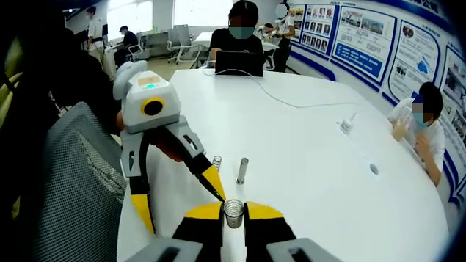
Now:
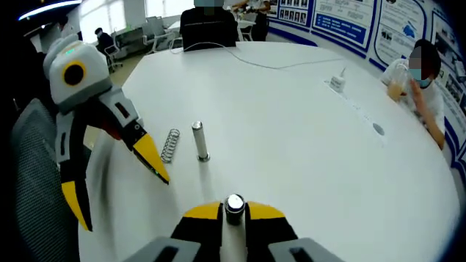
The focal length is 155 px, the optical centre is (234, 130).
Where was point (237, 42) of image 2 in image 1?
[264, 73]
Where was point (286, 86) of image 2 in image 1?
[304, 126]
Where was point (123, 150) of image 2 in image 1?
[171, 163]
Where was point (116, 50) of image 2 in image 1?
[139, 50]
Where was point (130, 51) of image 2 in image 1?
[153, 54]
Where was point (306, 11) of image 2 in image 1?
[327, 39]
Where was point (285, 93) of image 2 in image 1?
[302, 133]
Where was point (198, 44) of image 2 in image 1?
[229, 70]
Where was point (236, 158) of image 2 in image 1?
[263, 184]
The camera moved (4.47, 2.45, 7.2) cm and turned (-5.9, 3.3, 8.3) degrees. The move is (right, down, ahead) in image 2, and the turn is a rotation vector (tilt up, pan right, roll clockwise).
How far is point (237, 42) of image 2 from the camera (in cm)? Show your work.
In image 1: (264, 73)
Lens distortion: too large to triangulate
Estimated depth ≈ 66.4 cm
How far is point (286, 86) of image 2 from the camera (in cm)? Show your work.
In image 1: (304, 126)
Lens distortion: too large to triangulate
Estimated depth ≈ 34.4 cm
